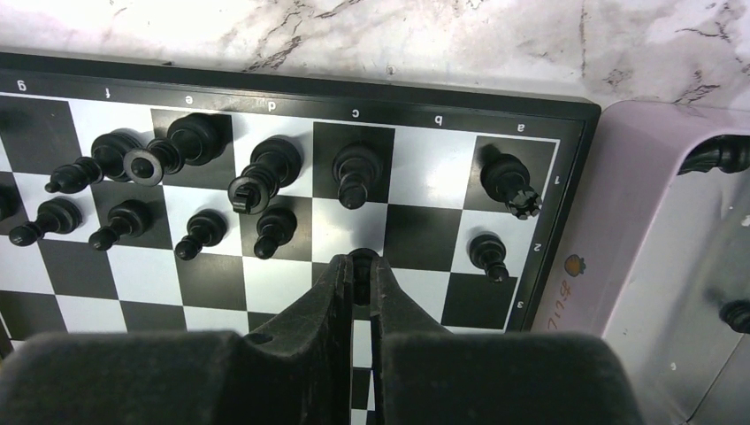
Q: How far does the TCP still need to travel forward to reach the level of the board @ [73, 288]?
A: It's 1.0 centimeters.
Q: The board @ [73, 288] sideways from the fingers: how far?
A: Roughly 14.2 centimeters to the left for the board @ [73, 288].
